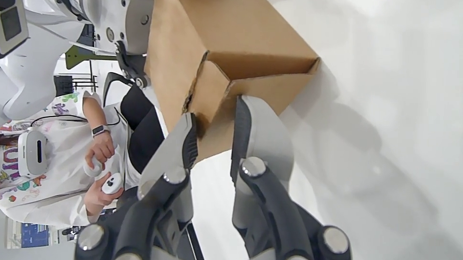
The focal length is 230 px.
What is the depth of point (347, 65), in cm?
12.6
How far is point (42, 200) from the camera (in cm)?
73.7
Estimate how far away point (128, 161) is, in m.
0.847
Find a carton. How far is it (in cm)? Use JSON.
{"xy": [229, 29], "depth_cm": 12.5}
